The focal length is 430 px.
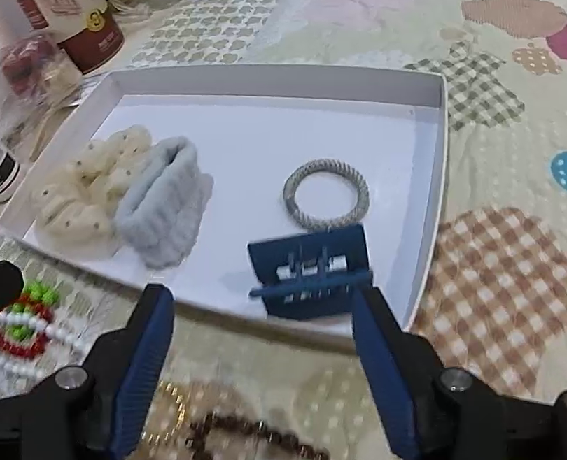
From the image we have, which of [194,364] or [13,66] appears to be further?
[13,66]

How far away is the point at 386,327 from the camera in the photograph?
104mm

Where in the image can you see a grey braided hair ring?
(325, 194)

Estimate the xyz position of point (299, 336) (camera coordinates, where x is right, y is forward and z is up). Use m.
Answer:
(0.010, 0.243, -0.062)

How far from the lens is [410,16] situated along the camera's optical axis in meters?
0.401

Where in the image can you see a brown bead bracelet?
[260,459]

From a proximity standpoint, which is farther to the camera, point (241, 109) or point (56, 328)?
point (241, 109)

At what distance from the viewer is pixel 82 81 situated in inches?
17.89

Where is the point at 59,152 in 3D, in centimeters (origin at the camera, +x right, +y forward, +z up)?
(-21.6, 36.9, 7.1)

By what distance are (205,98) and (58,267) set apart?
8.12 inches

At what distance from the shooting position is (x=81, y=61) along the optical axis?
486mm

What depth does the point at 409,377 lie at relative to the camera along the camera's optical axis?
0.282 ft

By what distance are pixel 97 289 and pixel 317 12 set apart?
371mm

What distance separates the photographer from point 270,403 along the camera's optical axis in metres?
0.227

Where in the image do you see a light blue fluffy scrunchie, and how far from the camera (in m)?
[166,211], 0.269 m

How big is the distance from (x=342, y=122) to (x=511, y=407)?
283 mm

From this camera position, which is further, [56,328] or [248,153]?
[248,153]

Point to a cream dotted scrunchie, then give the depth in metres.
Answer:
(82,189), 0.317 metres

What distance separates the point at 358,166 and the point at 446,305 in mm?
121

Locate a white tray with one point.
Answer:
[435,183]

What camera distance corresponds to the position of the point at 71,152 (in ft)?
1.252

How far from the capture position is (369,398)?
21.7cm
